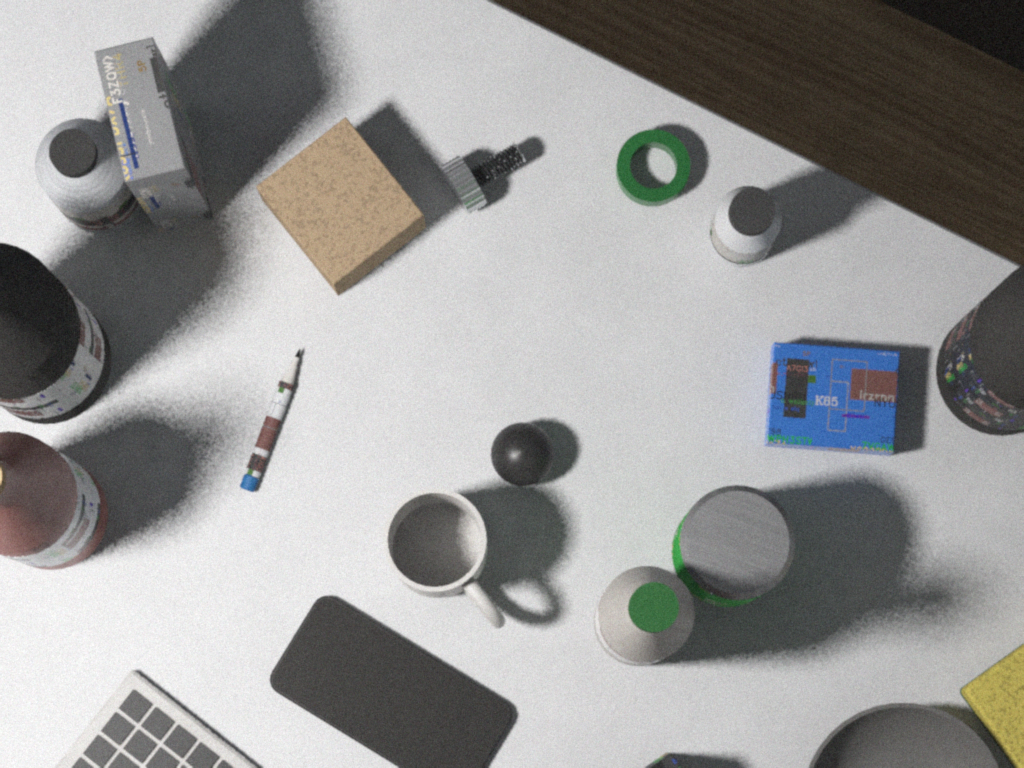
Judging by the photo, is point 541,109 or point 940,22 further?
point 940,22

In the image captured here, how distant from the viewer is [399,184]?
206.4cm

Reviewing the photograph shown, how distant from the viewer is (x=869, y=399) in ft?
6.808

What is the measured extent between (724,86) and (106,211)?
1.099 m

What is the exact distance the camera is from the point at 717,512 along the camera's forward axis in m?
1.984

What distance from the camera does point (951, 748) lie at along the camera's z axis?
2063 millimetres

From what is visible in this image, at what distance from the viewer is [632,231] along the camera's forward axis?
6.944 ft

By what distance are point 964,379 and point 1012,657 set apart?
0.196 m

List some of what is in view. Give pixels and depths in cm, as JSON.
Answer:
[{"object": "box", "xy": [153, 134], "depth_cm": 192.9}, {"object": "bottle", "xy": [85, 176], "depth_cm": 199.7}]

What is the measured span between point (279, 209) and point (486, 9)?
8.29 inches

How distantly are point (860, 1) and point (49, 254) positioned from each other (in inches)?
45.81

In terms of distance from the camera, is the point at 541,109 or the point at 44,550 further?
the point at 541,109

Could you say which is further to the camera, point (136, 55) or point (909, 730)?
point (909, 730)

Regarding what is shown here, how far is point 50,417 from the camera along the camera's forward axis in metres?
2.064

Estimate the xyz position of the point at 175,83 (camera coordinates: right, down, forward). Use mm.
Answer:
(-224, -200, 2061)

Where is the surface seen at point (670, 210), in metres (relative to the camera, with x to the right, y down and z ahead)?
(0.109, -0.119, 2.118)

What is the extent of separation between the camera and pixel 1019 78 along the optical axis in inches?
118.96

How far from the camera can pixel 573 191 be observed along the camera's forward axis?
212.0 cm
